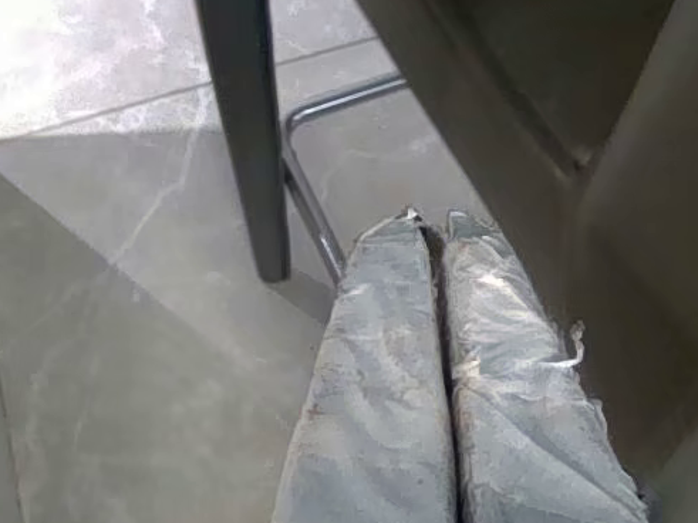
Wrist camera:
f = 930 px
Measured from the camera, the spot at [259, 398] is 0.77 m away.
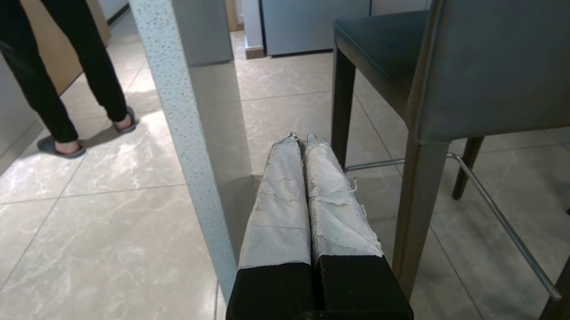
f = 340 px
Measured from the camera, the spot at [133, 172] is 1.31 m away.
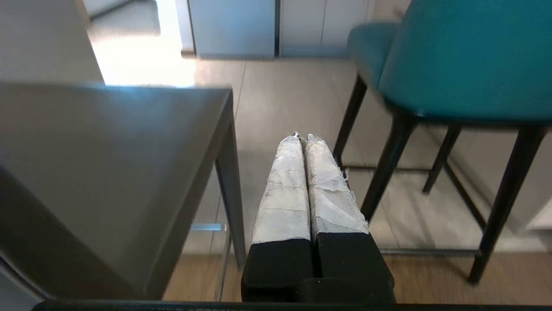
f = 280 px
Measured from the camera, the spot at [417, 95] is 0.46 m away.
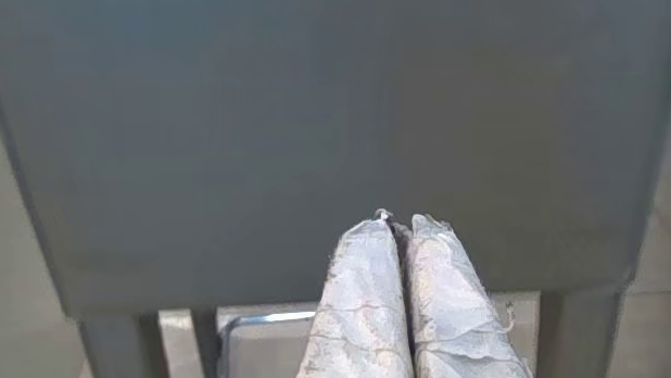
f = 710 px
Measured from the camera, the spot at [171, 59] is 0.37 m away.
